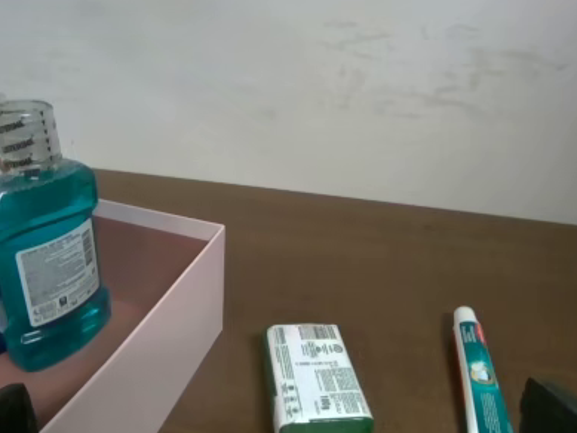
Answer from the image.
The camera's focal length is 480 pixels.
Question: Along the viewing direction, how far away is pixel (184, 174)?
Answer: 25.5 inches

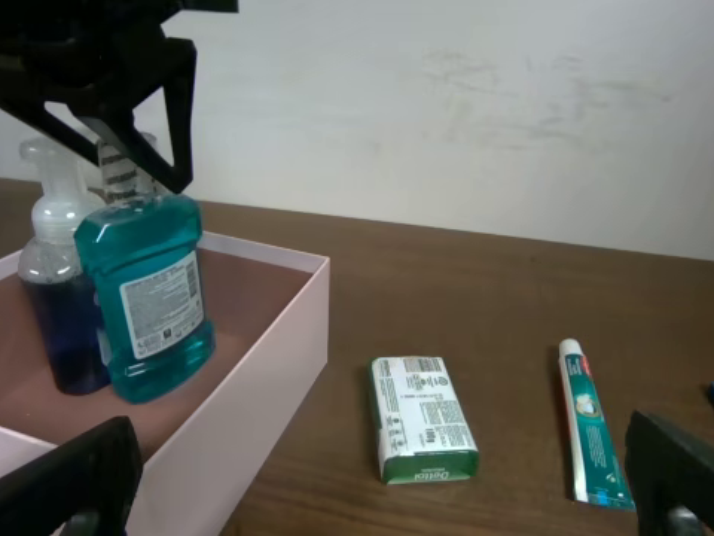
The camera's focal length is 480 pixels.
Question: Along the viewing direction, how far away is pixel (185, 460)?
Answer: 8.1 inches

